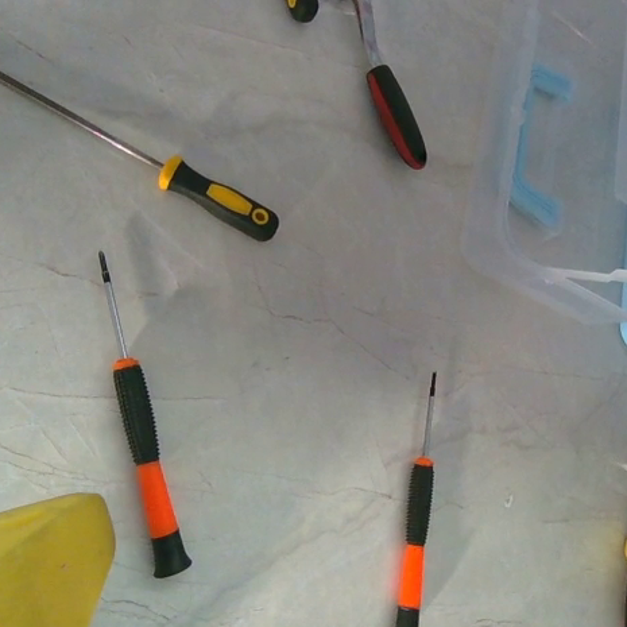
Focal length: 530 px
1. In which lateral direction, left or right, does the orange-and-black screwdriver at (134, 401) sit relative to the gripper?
Left.
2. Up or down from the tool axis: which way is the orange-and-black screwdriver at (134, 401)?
Down.
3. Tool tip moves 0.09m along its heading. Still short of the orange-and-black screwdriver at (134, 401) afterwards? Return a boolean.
True
